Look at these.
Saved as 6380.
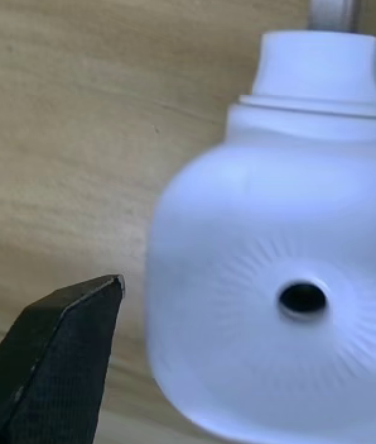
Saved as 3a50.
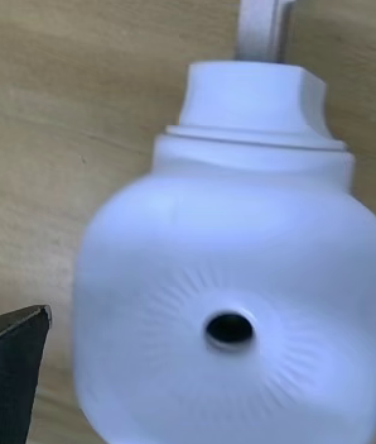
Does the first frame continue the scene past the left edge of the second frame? yes
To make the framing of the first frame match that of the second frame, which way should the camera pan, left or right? right
